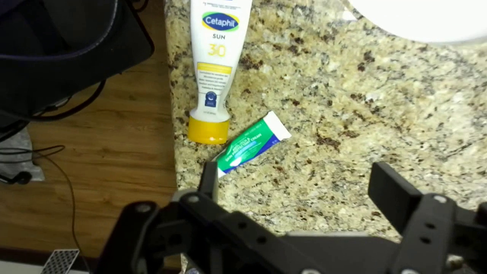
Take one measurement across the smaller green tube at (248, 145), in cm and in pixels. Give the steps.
Real size: about 3.5 cm
Edges: (241, 133), (255, 157)
Size in pixels = sqrt((255 - 241)^2 + (157 - 133)^2) = 28 px
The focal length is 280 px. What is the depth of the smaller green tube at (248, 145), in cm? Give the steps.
Distance = focal length * real size / size in pixels = 280 * 3.5 / 28 = 35.0 cm
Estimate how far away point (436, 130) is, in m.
0.312
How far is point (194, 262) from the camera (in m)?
0.111
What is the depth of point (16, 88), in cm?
46.2
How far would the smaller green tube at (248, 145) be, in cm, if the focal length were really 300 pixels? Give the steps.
Distance = focal length * real size / size in pixels = 300 * 3.5 / 28 = 37.5 cm
